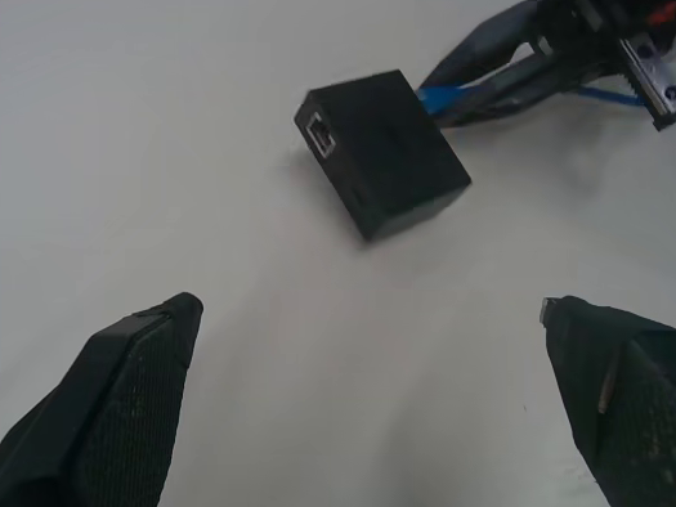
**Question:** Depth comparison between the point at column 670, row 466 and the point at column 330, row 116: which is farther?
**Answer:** the point at column 330, row 116

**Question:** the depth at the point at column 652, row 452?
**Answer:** 6.6 centimetres

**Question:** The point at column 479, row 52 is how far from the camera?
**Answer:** 22.7 centimetres

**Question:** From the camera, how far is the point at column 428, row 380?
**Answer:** 16.1 centimetres

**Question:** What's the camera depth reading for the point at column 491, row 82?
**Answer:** 22.0 centimetres

